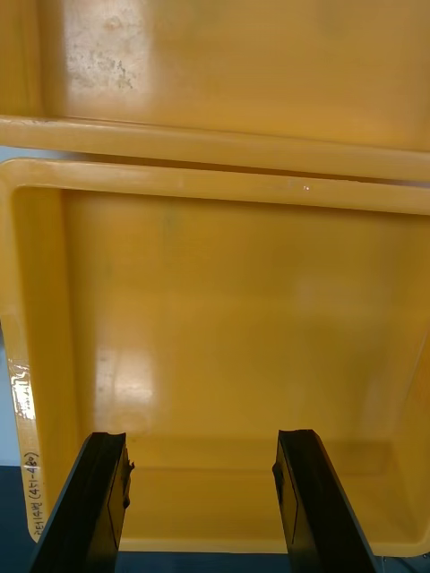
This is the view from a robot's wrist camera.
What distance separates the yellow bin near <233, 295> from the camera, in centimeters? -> 28.2 cm
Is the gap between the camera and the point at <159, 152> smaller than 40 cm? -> yes
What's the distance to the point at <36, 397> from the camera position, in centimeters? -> 23.9 cm
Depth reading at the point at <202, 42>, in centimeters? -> 22.3 cm
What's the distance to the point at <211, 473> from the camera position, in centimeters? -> 34.5 cm
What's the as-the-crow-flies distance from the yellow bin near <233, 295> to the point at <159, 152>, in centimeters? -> 13.4 cm
